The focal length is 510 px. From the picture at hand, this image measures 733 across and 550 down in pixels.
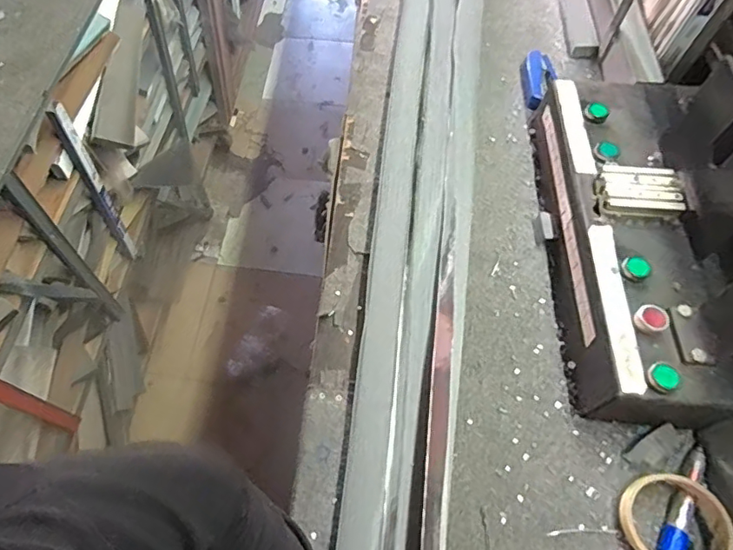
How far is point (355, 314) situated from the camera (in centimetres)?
64.8

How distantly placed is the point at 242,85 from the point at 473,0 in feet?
4.618

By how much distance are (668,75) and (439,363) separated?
1.876 ft

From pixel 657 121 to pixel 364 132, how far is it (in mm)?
390

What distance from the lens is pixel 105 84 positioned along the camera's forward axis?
939 mm

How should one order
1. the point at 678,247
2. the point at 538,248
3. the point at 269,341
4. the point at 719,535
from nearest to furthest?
the point at 719,535 → the point at 678,247 → the point at 538,248 → the point at 269,341

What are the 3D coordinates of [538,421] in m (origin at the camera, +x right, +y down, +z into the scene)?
(0.185, 0.161, 0.603)

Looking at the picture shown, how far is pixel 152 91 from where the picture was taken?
1.191 meters

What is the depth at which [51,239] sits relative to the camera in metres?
0.805

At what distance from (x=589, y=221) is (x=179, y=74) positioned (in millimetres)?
1168

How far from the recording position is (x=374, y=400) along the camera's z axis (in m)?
0.570

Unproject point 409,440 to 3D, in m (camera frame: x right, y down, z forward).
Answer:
(0.041, 0.171, 0.548)

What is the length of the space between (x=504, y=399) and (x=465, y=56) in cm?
55.1

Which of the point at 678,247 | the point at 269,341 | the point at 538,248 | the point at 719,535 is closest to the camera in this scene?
the point at 719,535

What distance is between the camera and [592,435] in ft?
1.957

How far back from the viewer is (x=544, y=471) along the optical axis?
57.8cm

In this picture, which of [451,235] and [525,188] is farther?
[525,188]

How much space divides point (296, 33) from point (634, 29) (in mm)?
1929

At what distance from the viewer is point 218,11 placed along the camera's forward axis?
1594mm

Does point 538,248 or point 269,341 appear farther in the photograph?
point 269,341

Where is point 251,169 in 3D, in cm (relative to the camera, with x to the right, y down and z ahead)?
(-46.0, -41.6, 195.3)

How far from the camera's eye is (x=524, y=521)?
551 mm
